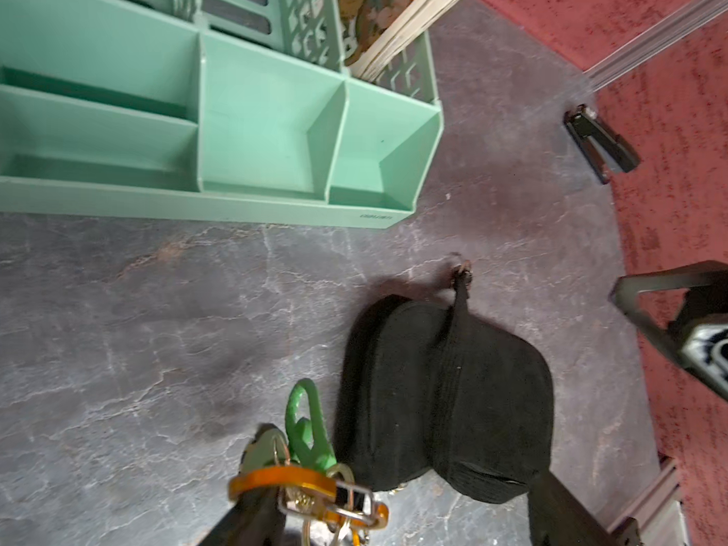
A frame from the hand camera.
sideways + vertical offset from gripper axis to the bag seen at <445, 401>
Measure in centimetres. Shift 3.2 centimetres right and 11.1 centimetres down.
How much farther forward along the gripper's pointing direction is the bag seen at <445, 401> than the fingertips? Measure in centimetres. Around 15.0 centimetres to go.
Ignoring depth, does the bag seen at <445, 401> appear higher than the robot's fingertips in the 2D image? Yes.
